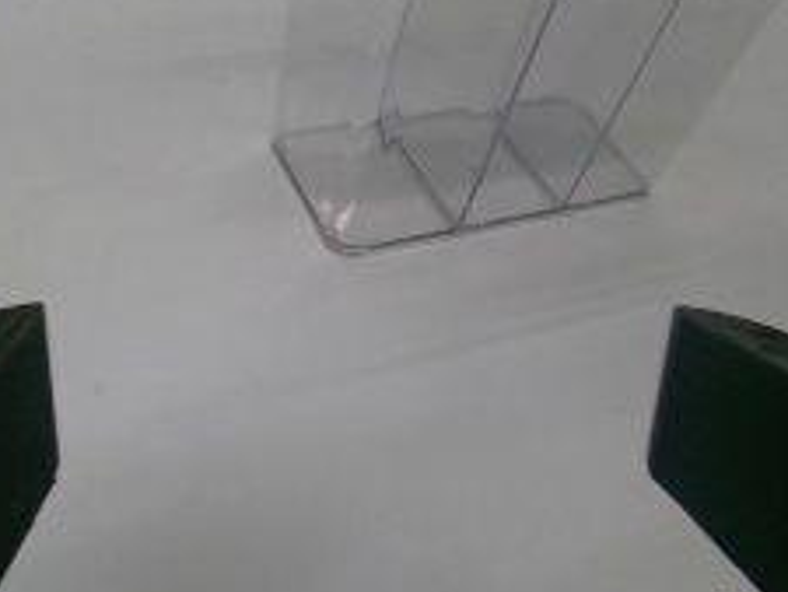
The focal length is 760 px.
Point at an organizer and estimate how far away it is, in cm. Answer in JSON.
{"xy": [513, 50], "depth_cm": 18.7}
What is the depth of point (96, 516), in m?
0.17
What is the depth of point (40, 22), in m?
0.28
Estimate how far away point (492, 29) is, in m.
0.18
